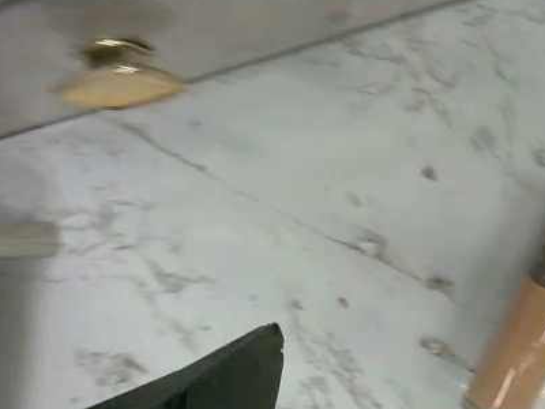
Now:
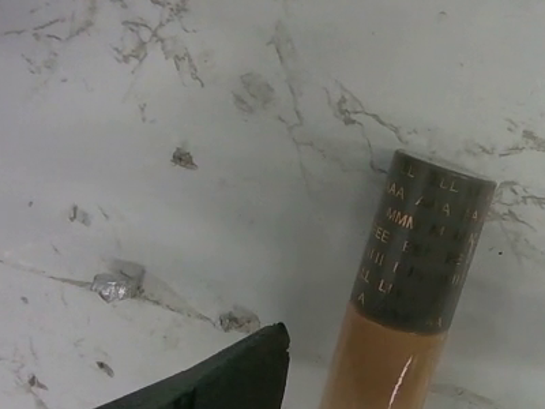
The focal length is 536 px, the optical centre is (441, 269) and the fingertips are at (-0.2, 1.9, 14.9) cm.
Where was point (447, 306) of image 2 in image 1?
out of view
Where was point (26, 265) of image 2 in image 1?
[312, 227]
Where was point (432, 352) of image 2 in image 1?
out of view
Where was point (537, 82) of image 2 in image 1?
out of view
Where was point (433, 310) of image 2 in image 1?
out of view
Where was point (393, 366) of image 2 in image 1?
out of view
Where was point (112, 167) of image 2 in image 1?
[382, 173]
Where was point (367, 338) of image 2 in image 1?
[535, 296]
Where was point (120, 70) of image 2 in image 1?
[403, 115]
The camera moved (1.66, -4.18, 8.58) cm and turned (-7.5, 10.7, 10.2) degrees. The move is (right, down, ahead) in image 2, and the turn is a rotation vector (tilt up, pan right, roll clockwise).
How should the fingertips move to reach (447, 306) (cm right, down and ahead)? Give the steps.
In image 1: out of view, so can't triangulate
Depth by eye ≈ 15.3 cm
Right of the camera = (x - centre x) × depth / focal length = (447 - 441) × 15.3 / 536 = 0.2 cm
Down from the camera = (y - centre y) × depth / focal length = (306 - 269) × 15.3 / 536 = 1.1 cm
From the fingertips = (right, down, depth) - fingertips = (0.2, 1.1, 15.3) - (-0.2, 1.9, 14.9) = (0.4, -0.8, 0.4) cm
Between the fingers? maybe
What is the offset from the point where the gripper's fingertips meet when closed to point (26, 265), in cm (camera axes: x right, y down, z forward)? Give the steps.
In image 1: (312, 227)
Lens distortion: small
Without the rotation = (312, 227) rotated by (7.5, -10.7, -10.2) degrees = (184, 185)
Shift in x = 184 - 26 = 158 px
Pixels from centre = 184 - 441 = -257 px
Depth = (focal length × move right - pixels from centre × move ahead) / shift = (536 × 1.66 - (-257) × 8.58) / 158 = (889.76 - (-2205.06)) / 158 = 3094.82 / 158 = 19.6 cm
Right of the camera ≈ -15.4 cm
Down from the camera ≈ -0.2 cm
From the fingertips = (right, down, depth) - fingertips = (-15.4, -0.2, 19.6) - (-0.2, 1.9, 14.9) = (-15.2, -2.1, 4.7) cm
Between the fingers? no
